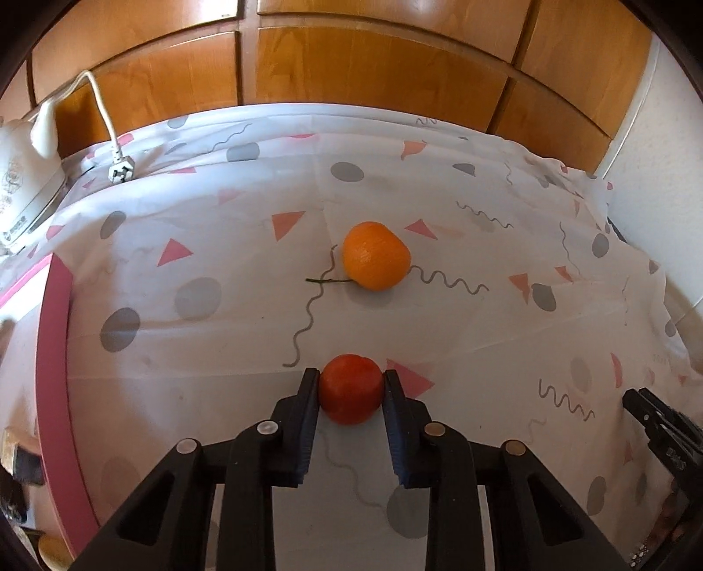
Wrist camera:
**Question:** Do you know how wide the orange at (374, 256) is?
[A] 3.9 centimeters [B] 2.6 centimeters
**Answer:** A

**Question:** what is distance between the orange at (374, 256) and the tomato at (350, 389)
[A] 6.9 centimeters [B] 4.9 centimeters
**Answer:** A

**Question:** From the camera's point of view, which is nearer: the tomato or the orange at (374, 256)?
[A] the tomato [B] the orange
**Answer:** A

